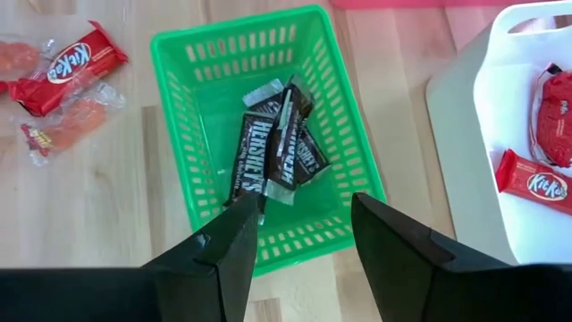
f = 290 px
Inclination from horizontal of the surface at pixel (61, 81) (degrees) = 3
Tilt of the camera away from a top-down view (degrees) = 10
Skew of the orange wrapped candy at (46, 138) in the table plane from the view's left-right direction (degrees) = 38
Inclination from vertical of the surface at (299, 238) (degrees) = 10
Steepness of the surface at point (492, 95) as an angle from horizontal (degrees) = 1
